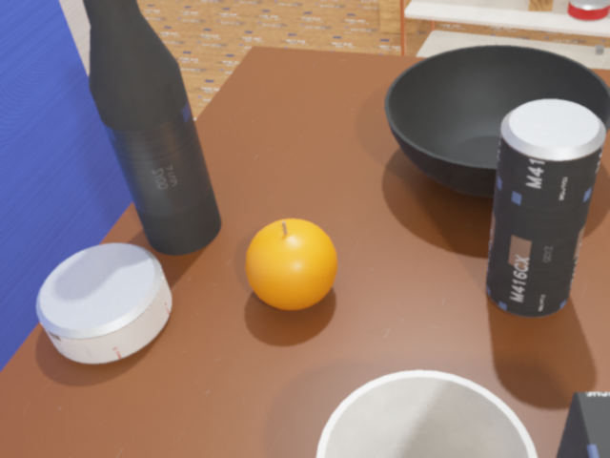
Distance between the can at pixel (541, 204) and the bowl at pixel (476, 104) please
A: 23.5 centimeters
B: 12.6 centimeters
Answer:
A: 23.5 centimeters
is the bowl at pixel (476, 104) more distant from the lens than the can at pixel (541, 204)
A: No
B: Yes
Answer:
B: Yes
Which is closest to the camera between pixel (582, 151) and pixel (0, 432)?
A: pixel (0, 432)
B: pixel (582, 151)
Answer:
B: pixel (582, 151)
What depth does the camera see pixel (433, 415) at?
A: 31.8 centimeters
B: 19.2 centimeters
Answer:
A: 31.8 centimeters
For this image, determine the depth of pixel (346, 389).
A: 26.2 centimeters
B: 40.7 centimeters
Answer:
B: 40.7 centimeters
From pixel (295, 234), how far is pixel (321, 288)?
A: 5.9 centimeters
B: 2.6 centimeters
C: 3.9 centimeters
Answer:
C: 3.9 centimeters
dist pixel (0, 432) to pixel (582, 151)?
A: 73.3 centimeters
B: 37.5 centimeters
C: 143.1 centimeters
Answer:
B: 37.5 centimeters
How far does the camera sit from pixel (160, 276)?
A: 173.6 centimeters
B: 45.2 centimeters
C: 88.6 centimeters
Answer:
B: 45.2 centimeters
